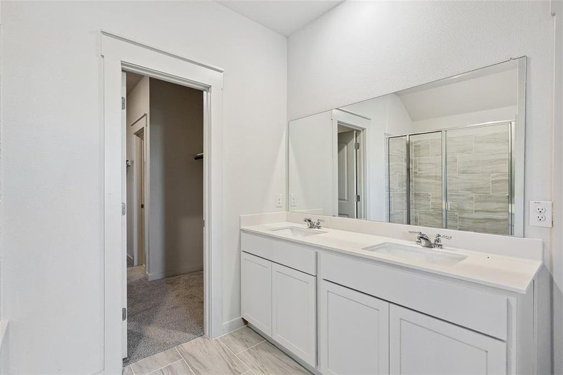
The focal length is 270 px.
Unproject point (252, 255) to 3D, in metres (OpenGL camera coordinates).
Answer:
(-0.24, -0.56, -2.25)

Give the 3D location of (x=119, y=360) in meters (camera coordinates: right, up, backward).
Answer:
(-1.02, -1.09, -1.72)

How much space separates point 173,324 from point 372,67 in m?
2.68

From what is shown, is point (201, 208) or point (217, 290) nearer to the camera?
point (217, 290)

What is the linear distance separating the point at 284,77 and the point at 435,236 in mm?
2004

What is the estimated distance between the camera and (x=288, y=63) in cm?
276

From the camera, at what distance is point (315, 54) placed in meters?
2.47

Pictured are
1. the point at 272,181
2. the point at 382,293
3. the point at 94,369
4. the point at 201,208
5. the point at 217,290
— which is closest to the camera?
the point at 382,293

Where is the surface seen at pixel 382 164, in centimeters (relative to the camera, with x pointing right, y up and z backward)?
(74, 17, -200)

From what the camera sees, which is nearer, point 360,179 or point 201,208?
point 360,179

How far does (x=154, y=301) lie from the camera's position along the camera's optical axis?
2857 mm

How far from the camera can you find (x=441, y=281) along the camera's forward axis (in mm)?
1175

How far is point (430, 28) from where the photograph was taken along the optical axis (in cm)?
174

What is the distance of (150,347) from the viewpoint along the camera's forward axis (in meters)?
2.05

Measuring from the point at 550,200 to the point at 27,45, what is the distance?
280 cm

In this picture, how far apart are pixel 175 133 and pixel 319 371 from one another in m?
3.28

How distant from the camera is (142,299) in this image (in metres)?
2.90

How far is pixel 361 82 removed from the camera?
7.01 ft

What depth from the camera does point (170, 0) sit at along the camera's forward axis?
6.45ft

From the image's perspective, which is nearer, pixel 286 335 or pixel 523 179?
pixel 523 179

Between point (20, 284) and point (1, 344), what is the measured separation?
0.92 feet

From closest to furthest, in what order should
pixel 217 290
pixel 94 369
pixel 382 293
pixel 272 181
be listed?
1. pixel 382 293
2. pixel 94 369
3. pixel 217 290
4. pixel 272 181

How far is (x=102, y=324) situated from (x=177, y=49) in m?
1.92
